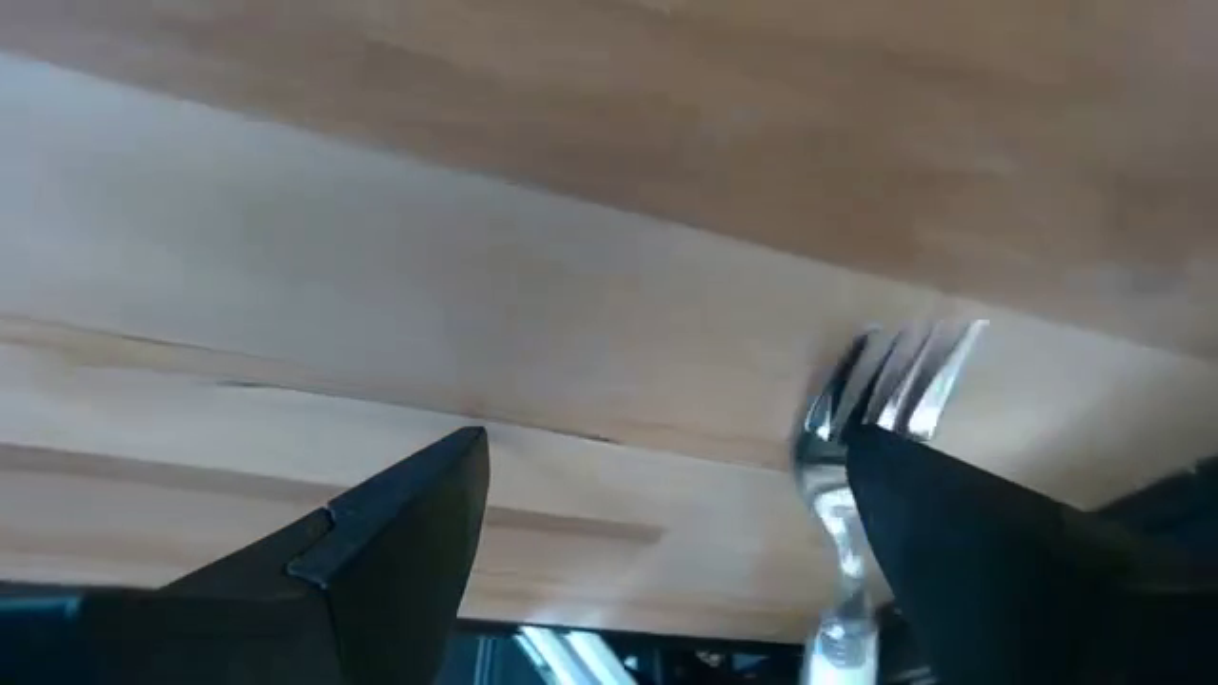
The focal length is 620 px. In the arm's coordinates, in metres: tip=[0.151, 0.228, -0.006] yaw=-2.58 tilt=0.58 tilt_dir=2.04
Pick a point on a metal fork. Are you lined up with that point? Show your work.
Metal fork: at (891, 389)
Going straight down, the gripper lands at: (680, 384)
Error right in the image: about 0.040 m
Error up in the image: about 0.000 m
Image right, in the arm's axes = (cos(yaw), sin(yaw)) = (cos(-2.58), sin(-2.58)) = (-0.846, -0.533)
Image up, in the arm's axes = (-sin(yaw), cos(yaw)) = (0.533, -0.846)
Move = error right * image right + error up * image up = 0.040 * (-0.846, -0.533) + 0.000 * (0.533, -0.846) = (-0.034, -0.021) m
Goal = tip + move = (0.151, 0.228) + (-0.034, -0.021) = (0.117, 0.207) m
Distance to move = sqrt((-0.034)^2 + (-0.021)^2) = 0.040 m
Lined up (within 0.02 m)? 0.040 >= 0.02, so no
